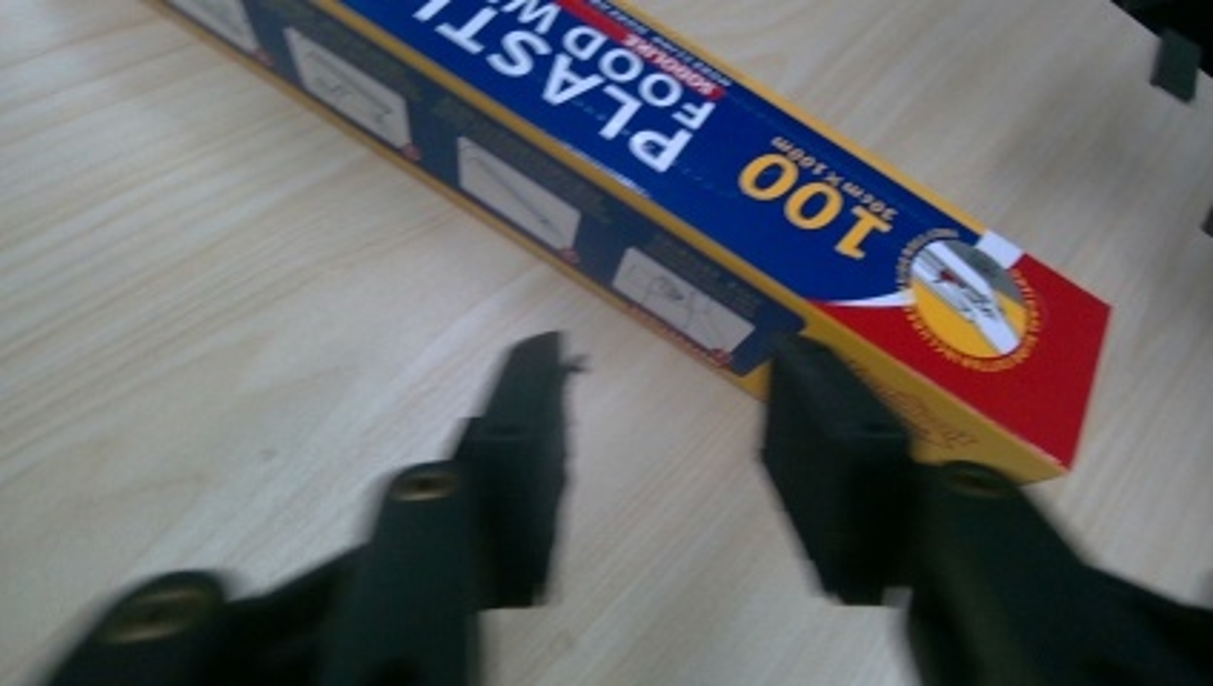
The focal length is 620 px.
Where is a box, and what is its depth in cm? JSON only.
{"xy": [685, 192], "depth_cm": 13.9}
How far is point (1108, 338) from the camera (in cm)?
22.1
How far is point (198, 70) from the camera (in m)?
0.184
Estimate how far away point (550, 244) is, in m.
0.175
